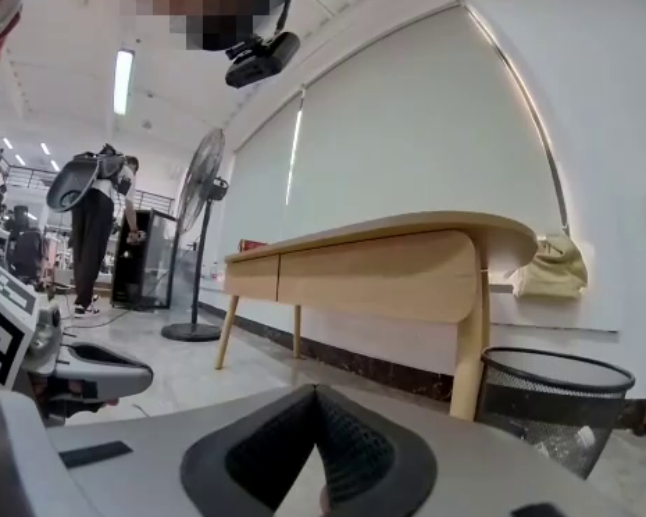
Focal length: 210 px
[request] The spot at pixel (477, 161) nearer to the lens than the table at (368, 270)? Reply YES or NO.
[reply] NO
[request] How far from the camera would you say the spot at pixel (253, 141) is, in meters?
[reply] Approximately 2.805 meters.
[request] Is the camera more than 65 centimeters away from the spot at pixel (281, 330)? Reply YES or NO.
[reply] YES
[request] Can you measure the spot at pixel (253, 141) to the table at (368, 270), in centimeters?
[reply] About 321.3 centimeters apart.
